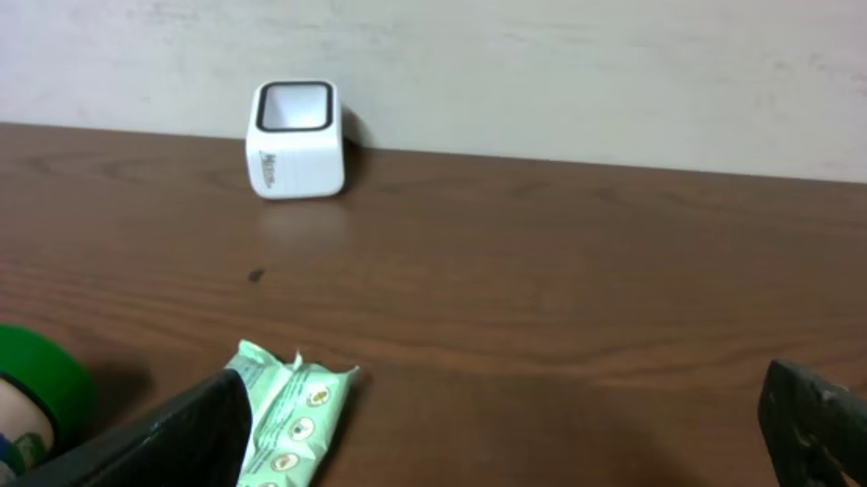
The distance separating the green packet near (x=297, y=392) from the fingertips is 20.9 centimetres.
The along-axis distance from the fingertips to the jar near (x=47, y=384) works out to 11.2 centimetres.
